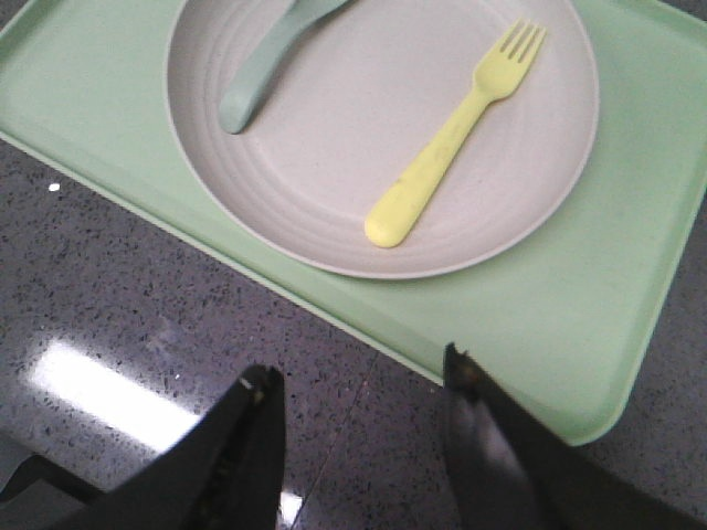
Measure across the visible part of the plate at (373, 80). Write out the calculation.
Physical size: about 20.9 cm
Edges: (177, 139), (593, 139)
Apparent size = 593 - 177 = 416 px
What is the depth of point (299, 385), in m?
0.268
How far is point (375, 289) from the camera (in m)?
0.281
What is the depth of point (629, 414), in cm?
27.1
